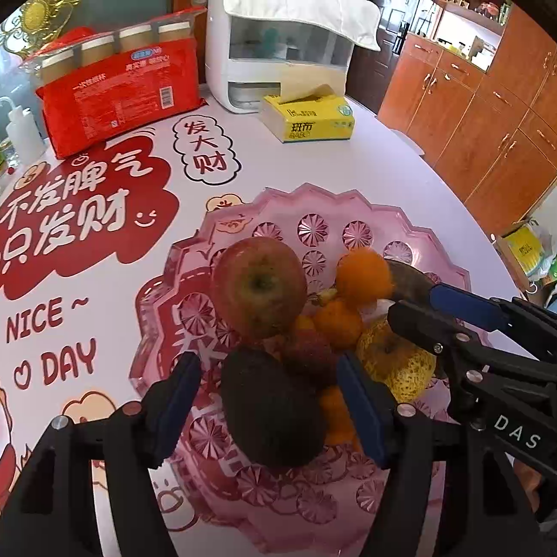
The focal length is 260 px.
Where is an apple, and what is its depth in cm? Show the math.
Position in the image: (259, 288)
Edge pixels: (242, 240), (274, 335)
Span in pixels = √((274 − 242)² + (335 − 240)²) = 100 px
Real span ≈ 6.2 cm
Distance = focal length × real span ÷ span in pixels = 260 × 6.2 ÷ 100 = 16.1 cm
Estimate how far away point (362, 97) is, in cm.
217.9
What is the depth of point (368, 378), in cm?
8.9
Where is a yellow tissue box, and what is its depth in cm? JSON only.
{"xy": [311, 118], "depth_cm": 32.9}
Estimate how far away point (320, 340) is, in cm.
16.8
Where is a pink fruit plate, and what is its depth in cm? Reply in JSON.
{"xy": [323, 505], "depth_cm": 12.1}
